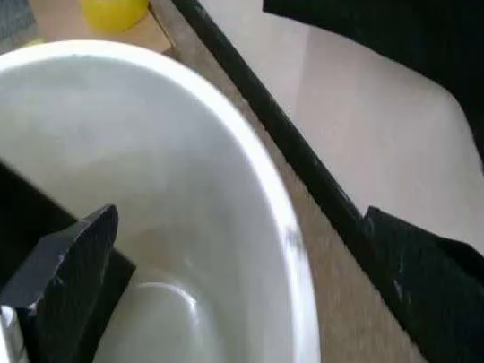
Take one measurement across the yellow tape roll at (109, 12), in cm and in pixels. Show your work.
Real size ≈ 10.4 cm
Edges: (83, 12), (145, 12)
Size in pixels = 145 - 83 = 62 px
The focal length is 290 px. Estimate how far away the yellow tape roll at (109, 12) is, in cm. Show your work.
Distance = focal length * real size / size in pixels = 290 * 10.4 / 62 = 48.6 cm
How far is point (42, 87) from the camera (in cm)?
18.5
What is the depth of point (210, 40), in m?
0.544
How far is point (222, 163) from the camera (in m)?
0.171
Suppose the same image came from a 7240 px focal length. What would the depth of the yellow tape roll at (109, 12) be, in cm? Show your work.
Distance = focal length * real size / size in pixels = 7240 * 10.4 / 62 = 1214.5 cm
